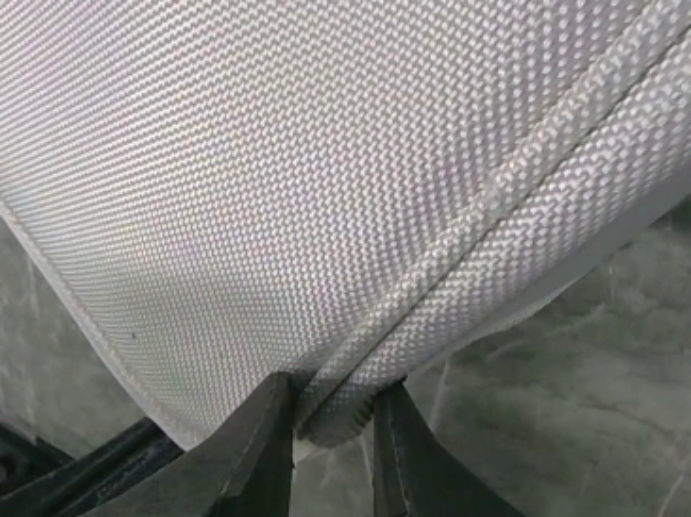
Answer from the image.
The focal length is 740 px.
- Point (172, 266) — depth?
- 149 millimetres
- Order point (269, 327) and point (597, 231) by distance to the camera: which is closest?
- Point (597, 231)
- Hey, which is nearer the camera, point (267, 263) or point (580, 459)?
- Point (267, 263)
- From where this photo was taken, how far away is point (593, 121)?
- 93 millimetres
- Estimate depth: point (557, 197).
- 98 millimetres
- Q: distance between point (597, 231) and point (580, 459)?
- 134 millimetres
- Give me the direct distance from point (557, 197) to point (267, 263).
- 56 millimetres
